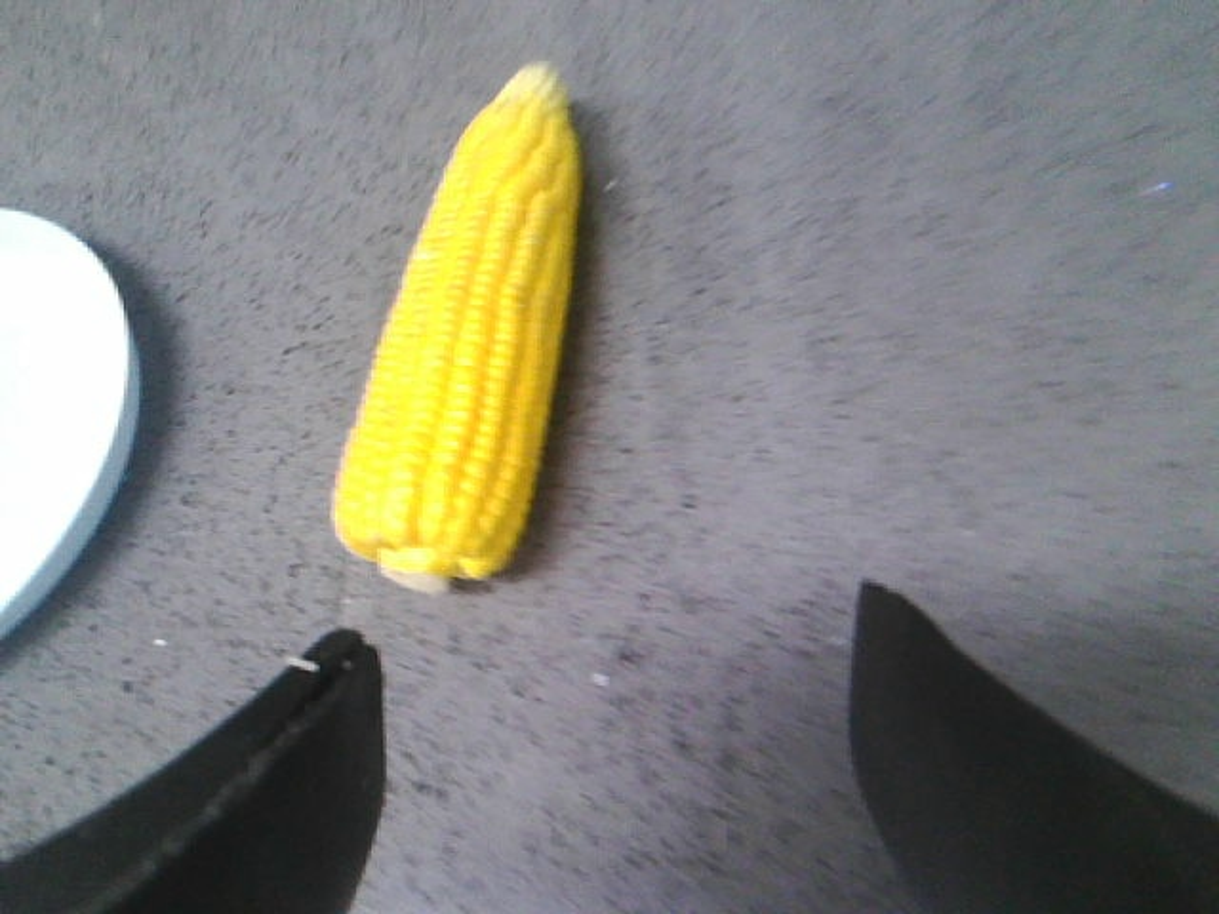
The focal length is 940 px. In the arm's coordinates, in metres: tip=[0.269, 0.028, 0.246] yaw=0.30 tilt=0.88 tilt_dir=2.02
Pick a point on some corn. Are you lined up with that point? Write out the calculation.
Corn: pixel (467, 334)
Spot straight below the gripper: (730, 823)
Gap right in the picture ≈ -0.056 m
Gap up in the picture ≈ 0.120 m
Picture right, in the arm's axes = (cos(yaw), sin(yaw)) = (cos(0.30), sin(0.30)) = (0.955, 0.296)
Picture up, in the arm's axes = (-sin(yaw), cos(yaw)) = (-0.296, 0.955)
Move = gap right × picture right + gap up × picture up = -0.056 × (0.955, 0.296) + 0.120 × (-0.296, 0.955) = (-0.089, 0.098) m
New position = tip + move = (0.269, 0.028) + (-0.089, 0.098) = (0.180, 0.126) m
Distance to move = √((-0.089)² + 0.098²) = 0.132 m
Lined up (within 0.02 m)? 0.132 ≥ 0.02, so no
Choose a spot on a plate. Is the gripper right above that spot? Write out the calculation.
Plate: pixel (58, 408)
Spot straight below the gripper: (730, 823)
Gap right in the picture ≈ -0.213 m
Gap up in the picture ≈ 0.137 m
Picture right, in the arm's axes = (cos(yaw), sin(yaw)) = (cos(0.30), sin(0.30)) = (0.955, 0.296)
Picture up, in the arm's axes = (-sin(yaw), cos(yaw)) = (-0.296, 0.955)
Move = gap right × picture right + gap up × picture up = -0.213 × (0.955, 0.296) + 0.137 × (-0.296, 0.955) = (-0.244, 0.068) m
New position = tip + move = (0.269, 0.028) + (-0.244, 0.068) = (0.025, 0.096) m
Distance to move = √((-0.244)² + 0.068²) = 0.253 m
Lined up (within 0.02 m)? 0.253 ≥ 0.02, so no
